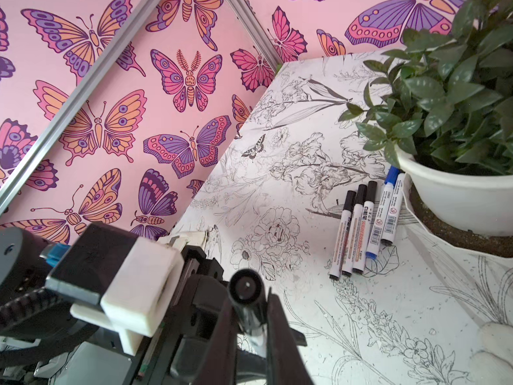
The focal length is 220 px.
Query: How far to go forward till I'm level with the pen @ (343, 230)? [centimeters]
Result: 21.3
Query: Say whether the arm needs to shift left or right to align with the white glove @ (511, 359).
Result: right
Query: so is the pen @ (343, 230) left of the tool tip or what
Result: No.
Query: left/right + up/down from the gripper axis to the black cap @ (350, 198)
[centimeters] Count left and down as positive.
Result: (-16.9, 9.6)
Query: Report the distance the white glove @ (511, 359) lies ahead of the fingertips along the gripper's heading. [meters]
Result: 0.047
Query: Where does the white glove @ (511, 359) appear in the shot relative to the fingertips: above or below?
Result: Below.
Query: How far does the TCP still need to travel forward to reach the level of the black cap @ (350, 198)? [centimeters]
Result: 24.9
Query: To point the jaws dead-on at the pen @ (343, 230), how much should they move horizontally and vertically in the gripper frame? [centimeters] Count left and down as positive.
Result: (-15.0, 12.8)
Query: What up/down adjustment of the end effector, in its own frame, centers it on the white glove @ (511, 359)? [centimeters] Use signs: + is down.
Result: 13.5
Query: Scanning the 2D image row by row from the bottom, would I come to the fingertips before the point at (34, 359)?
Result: No.
